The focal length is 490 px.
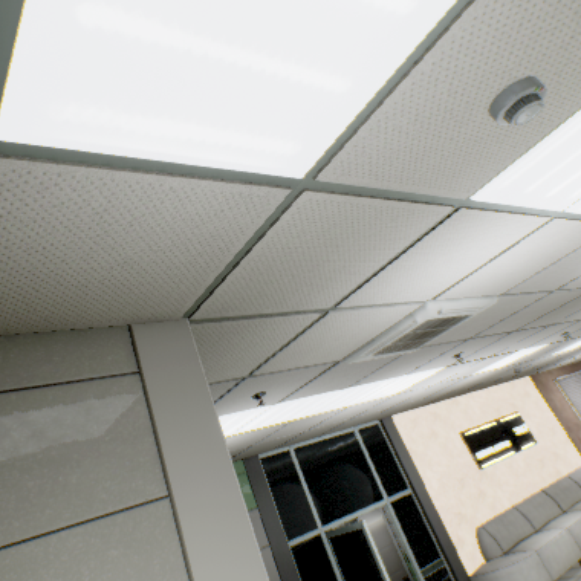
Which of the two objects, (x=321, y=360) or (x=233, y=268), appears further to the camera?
(x=321, y=360)

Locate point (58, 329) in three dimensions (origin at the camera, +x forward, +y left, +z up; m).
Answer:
(1.89, 0.94, -0.15)

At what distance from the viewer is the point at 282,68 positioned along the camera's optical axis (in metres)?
1.15

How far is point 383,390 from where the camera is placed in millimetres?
6805

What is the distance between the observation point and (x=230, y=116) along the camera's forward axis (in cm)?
123

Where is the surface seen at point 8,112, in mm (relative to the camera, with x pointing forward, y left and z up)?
(943, 604, 381)

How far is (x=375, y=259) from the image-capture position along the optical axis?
2.53 metres

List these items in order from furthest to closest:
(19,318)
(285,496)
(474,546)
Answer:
(474,546), (285,496), (19,318)

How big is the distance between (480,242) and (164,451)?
2.06m

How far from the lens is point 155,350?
6.96 ft

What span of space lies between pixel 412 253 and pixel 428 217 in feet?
1.16

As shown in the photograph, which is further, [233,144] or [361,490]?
[361,490]

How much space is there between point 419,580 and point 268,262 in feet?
27.8

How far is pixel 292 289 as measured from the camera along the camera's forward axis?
8.12 ft

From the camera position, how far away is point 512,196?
2.49 metres

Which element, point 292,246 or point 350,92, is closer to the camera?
point 350,92

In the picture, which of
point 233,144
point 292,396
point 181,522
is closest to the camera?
point 233,144

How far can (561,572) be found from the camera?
939 centimetres

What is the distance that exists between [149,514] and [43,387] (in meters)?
0.60

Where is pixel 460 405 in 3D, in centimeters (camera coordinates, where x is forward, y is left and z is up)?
(1183, -367, -246)

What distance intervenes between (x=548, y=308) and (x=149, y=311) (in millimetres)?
4977

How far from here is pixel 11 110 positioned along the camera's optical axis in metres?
0.94

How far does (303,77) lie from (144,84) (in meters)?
0.41
